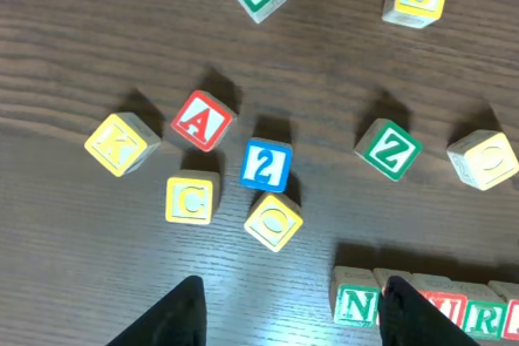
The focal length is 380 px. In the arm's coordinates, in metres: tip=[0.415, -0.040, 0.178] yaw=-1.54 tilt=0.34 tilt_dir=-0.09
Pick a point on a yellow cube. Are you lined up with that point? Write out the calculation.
Yellow cube: at (275, 221)
Where the gripper would land: (278, 188)
Offset right in the image: about -0.002 m
Offset up in the image: about -0.022 m
Image right, in the arm's axes = (cos(yaw), sin(yaw)) = (cos(-1.54), sin(-1.54)) = (0.031, -1.000)
Image up, in the arm's axes = (-sin(yaw), cos(yaw)) = (1.000, 0.031)
Move = offset right * image right + offset up * image up = -0.002 * (0.031, -1.000) + (-0.022) * (1.000, 0.031) = (-0.022, 0.001) m
New position = tip + move = (0.415, -0.040) + (-0.022, 0.001) = (0.393, -0.039) m
Length of the move = sqrt((-0.022)^2 + 0.001^2) = 0.022 m
Lined up (within 0.02 m)? 0.022 >= 0.02, so no
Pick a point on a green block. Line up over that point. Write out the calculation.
Green block: at (389, 149)
Where the gripper would land: (278, 188)
Offset right in the image: about 0.072 m
Offset up in the image: about 0.026 m
Image right, in the arm's axes = (cos(yaw), sin(yaw)) = (cos(-1.54), sin(-1.54)) = (0.031, -1.000)
Image up, in the arm's axes = (-sin(yaw), cos(yaw)) = (1.000, 0.031)
Move = offset right * image right + offset up * image up = 0.072 * (0.031, -1.000) + 0.026 * (1.000, 0.031) = (0.028, -0.071) m
New position = tip + move = (0.415, -0.040) + (0.028, -0.071) = (0.443, -0.111) m
Length of the move = sqrt(0.028^2 + (-0.071)^2) = 0.076 m
Already lined up (within 0.02 m)? 0.076 >= 0.02, so no
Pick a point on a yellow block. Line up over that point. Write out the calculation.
Yellow block: at (189, 202)
Where the gripper would land: (278, 188)
Offset right in the image: about -0.058 m
Offset up in the image: about -0.010 m
Image right, in the arm's axes = (cos(yaw), sin(yaw)) = (cos(-1.54), sin(-1.54)) = (0.031, -1.000)
Image up, in the arm's axes = (-sin(yaw), cos(yaw)) = (1.000, 0.031)
Move = offset right * image right + offset up * image up = -0.058 * (0.031, -1.000) + (-0.010) * (1.000, 0.031) = (-0.012, 0.058) m
New position = tip + move = (0.415, -0.040) + (-0.012, 0.058) = (0.403, 0.018) m
Length of the move = sqrt((-0.012)^2 + 0.058^2) = 0.059 m
Already lined up (within 0.02 m)? 0.059 >= 0.02, so no
